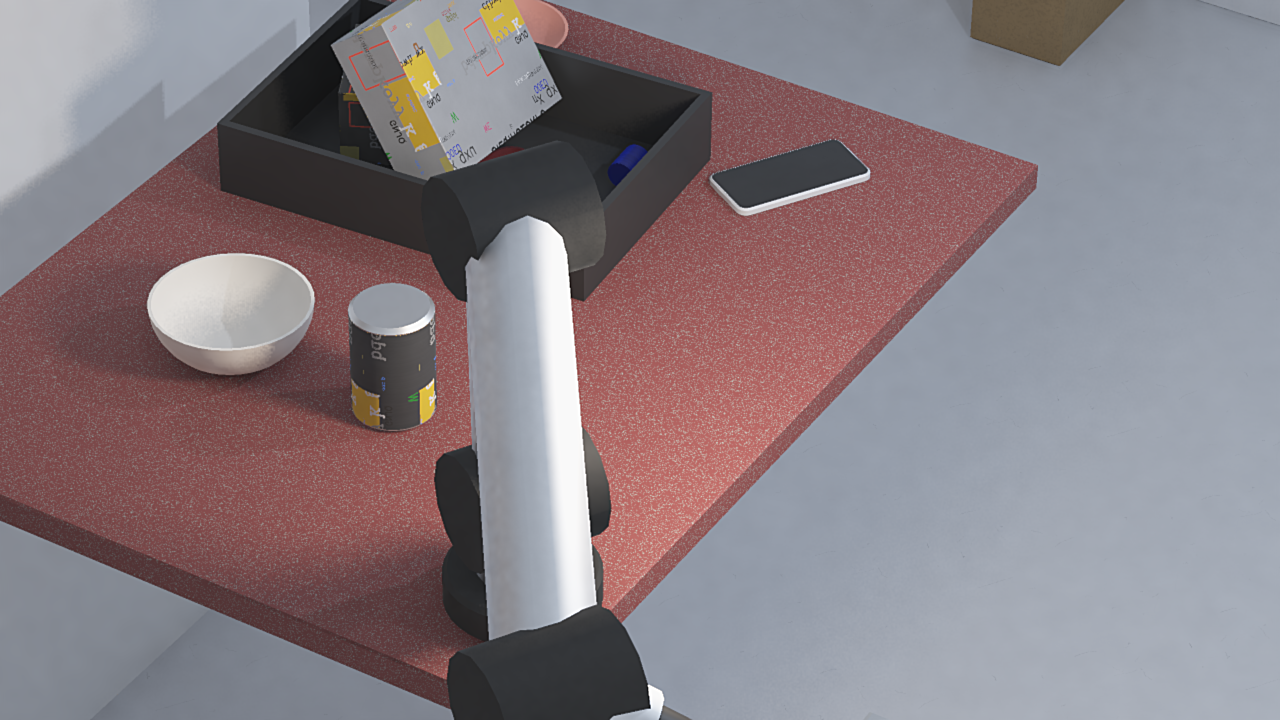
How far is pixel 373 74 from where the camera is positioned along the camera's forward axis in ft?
12.510

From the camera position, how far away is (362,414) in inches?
142.66

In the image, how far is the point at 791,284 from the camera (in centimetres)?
381.0

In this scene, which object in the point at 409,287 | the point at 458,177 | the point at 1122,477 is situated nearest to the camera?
the point at 458,177

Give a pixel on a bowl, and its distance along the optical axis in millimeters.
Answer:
[231, 312], 3748 millimeters

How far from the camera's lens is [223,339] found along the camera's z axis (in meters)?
3.725

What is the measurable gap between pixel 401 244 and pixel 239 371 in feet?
0.855

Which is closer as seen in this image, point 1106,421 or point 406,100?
point 406,100

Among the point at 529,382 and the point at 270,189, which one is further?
the point at 270,189

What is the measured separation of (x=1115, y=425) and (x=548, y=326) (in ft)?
6.229

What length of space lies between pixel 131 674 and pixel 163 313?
0.903m

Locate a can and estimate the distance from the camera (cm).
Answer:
(392, 357), 357.4 cm

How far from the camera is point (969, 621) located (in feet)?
15.173

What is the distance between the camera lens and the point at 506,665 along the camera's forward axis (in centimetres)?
288.4

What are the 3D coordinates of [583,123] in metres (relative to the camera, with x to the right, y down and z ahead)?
(-0.054, -0.225, 4.009)

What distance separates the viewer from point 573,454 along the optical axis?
3.052 metres

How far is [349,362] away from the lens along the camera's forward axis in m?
3.706

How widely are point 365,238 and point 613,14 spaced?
5.955ft

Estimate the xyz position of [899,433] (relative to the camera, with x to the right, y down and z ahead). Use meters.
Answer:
(0.301, 0.085, 4.896)
